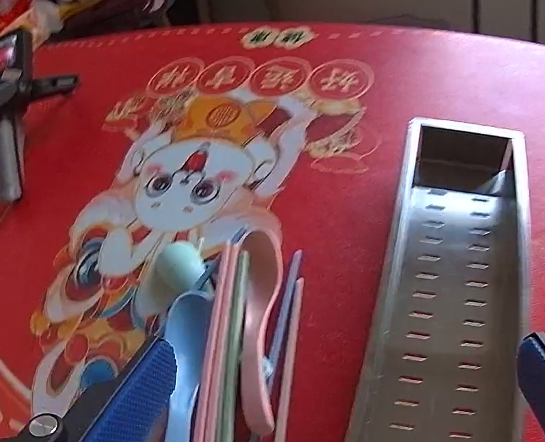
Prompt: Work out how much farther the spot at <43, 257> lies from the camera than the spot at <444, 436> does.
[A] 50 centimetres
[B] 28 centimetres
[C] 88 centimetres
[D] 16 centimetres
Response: [D] 16 centimetres

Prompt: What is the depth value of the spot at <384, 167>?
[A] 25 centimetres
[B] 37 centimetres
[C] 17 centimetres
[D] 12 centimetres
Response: [B] 37 centimetres

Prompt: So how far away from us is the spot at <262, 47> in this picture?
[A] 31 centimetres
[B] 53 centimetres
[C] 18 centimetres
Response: [B] 53 centimetres

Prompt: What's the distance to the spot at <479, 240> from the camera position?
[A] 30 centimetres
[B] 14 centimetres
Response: [A] 30 centimetres

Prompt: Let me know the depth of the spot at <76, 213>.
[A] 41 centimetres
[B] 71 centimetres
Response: [A] 41 centimetres

